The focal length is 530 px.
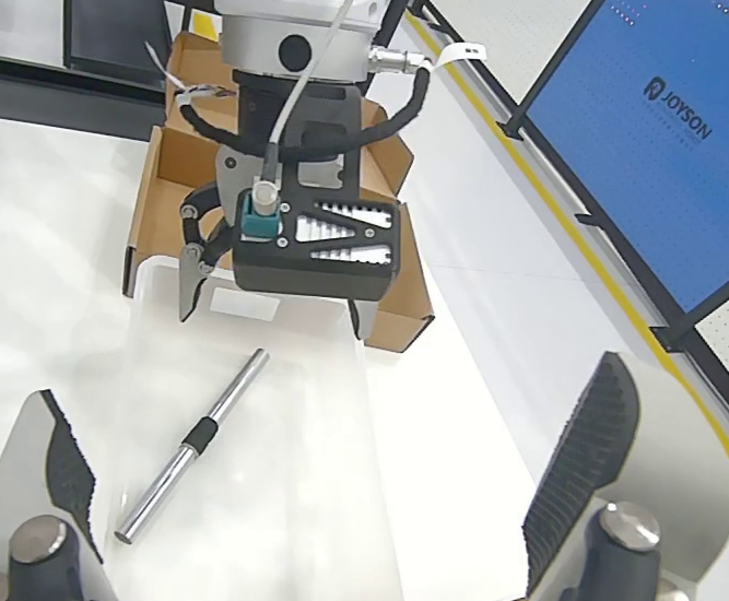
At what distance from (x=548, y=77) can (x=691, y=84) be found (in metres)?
0.67

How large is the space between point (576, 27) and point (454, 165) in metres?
0.83

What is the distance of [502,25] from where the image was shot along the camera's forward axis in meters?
2.68

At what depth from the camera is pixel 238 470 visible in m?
0.43

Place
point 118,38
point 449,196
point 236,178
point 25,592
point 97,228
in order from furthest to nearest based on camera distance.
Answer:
point 449,196 > point 118,38 > point 97,228 > point 236,178 > point 25,592

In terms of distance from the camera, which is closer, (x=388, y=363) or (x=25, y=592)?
(x=25, y=592)

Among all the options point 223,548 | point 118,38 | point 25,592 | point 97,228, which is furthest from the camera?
point 118,38

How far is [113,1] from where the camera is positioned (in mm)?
1532

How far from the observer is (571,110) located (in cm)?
236.5

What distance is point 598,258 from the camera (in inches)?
84.76

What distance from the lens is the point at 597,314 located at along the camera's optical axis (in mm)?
1976

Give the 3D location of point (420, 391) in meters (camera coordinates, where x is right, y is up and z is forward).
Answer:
(0.057, -0.104, 0.568)

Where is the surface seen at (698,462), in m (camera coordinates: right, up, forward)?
(0.051, -0.025, 0.079)

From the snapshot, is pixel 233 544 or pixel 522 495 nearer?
pixel 233 544

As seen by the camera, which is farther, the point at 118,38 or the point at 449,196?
the point at 449,196

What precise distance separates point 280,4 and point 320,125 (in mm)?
57

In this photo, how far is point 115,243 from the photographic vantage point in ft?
1.70

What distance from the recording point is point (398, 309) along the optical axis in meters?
0.60

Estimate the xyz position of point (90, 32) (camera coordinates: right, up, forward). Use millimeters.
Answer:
(-740, 715, 1390)

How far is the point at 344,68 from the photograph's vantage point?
26.1 centimetres

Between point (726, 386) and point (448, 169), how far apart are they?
1.30 meters

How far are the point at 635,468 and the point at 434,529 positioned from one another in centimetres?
43.6

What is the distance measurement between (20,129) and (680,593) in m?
0.69
